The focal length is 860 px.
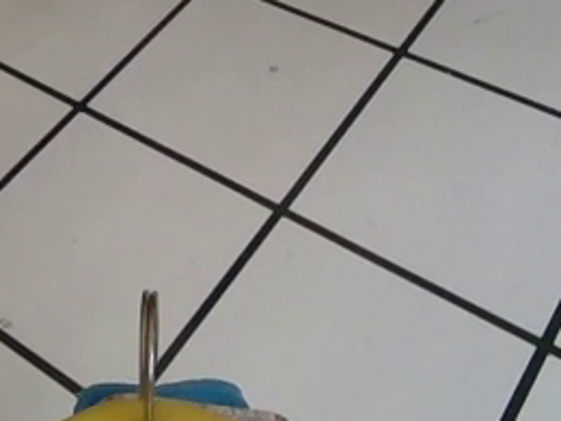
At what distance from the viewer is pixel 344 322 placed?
0.303 metres

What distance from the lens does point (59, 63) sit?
37.3 centimetres

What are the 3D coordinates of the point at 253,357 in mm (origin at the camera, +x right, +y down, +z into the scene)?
(-10, 49, 294)

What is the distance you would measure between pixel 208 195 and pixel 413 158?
0.082 m

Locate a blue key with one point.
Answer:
[201, 391]

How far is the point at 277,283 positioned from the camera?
311 mm

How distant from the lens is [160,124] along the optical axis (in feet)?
1.160

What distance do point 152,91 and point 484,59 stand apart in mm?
143

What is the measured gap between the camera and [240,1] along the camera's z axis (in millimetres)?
399

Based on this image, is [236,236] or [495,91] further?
[495,91]

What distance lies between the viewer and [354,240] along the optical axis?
32.3 cm

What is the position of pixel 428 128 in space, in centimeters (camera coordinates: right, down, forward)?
(5.8, -3.4, 35.5)

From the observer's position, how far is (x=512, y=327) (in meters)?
0.305

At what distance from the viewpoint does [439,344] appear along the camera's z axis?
11.81 inches

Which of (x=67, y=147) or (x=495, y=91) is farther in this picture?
(x=495, y=91)

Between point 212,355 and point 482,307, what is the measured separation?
9.3cm

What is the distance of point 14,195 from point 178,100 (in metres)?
0.081

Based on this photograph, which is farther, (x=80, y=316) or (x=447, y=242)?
(x=447, y=242)
